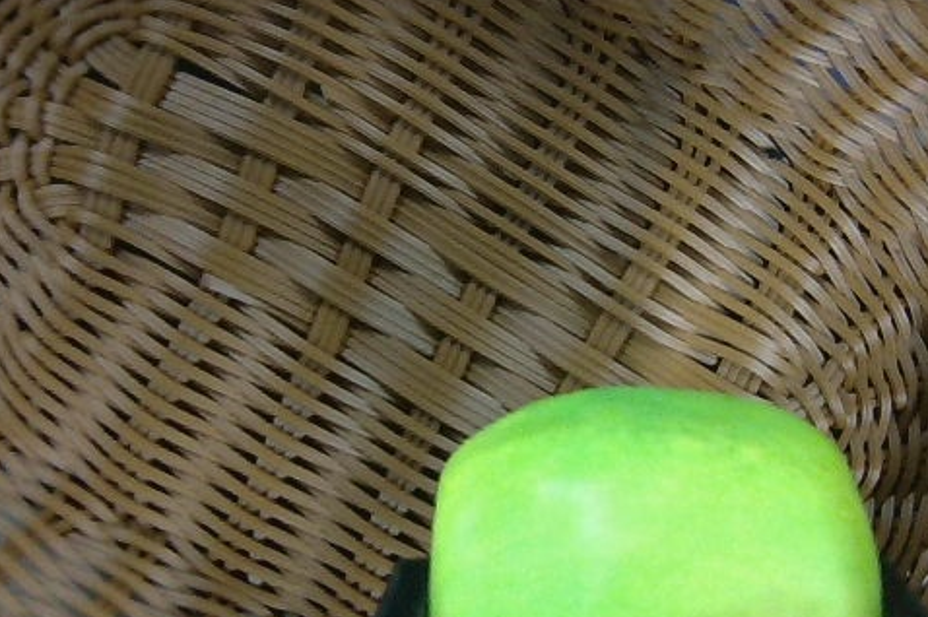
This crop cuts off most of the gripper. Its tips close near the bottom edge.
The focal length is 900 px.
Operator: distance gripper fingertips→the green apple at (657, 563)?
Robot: 4.9 centimetres
